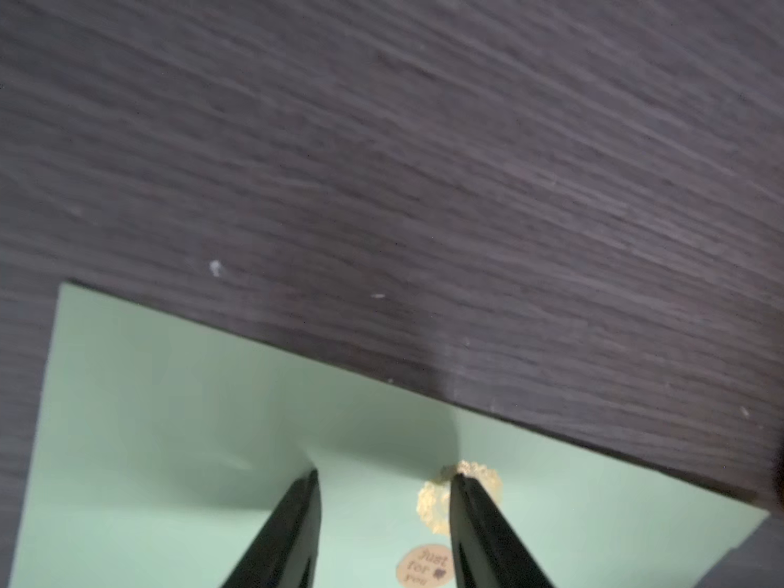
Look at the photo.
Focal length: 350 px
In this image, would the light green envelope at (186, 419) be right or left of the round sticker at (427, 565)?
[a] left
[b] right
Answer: [a]
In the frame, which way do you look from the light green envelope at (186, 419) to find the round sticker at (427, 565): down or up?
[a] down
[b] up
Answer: [a]
